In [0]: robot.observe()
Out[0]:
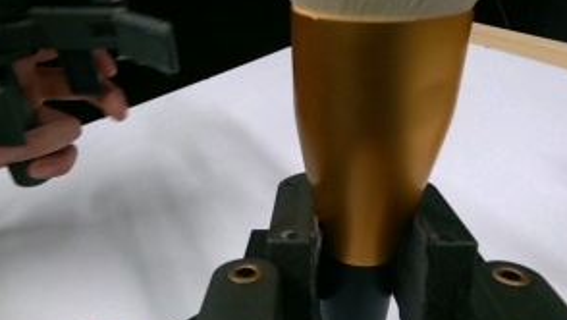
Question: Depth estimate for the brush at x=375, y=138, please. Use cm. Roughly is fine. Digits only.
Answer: 6

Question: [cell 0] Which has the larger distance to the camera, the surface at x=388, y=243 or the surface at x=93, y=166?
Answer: surface at x=93, y=166

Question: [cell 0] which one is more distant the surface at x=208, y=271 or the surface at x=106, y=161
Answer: surface at x=106, y=161

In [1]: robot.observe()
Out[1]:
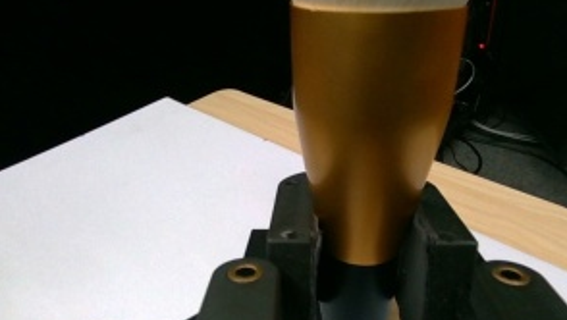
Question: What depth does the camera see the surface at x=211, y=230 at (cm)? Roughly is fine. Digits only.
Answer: 36

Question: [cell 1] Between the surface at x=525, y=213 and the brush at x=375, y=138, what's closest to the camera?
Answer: brush at x=375, y=138

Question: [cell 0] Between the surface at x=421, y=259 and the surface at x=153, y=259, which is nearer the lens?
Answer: surface at x=421, y=259

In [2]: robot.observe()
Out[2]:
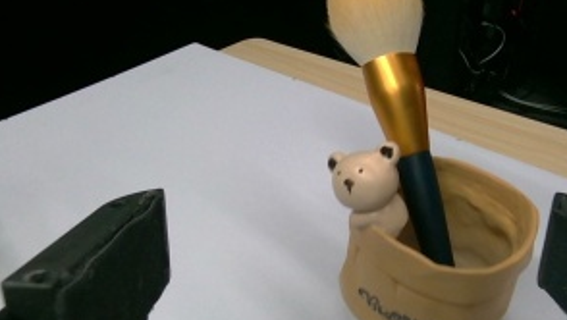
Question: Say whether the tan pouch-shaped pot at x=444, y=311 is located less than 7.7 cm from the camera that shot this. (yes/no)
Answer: no

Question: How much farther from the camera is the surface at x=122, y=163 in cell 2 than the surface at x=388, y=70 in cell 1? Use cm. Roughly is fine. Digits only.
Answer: 32

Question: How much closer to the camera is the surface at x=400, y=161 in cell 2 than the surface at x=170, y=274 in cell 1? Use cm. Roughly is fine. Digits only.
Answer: 14

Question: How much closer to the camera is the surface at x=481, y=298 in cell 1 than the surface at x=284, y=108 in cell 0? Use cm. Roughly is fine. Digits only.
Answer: 35

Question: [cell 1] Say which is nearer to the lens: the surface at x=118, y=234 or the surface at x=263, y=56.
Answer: surface at x=118, y=234

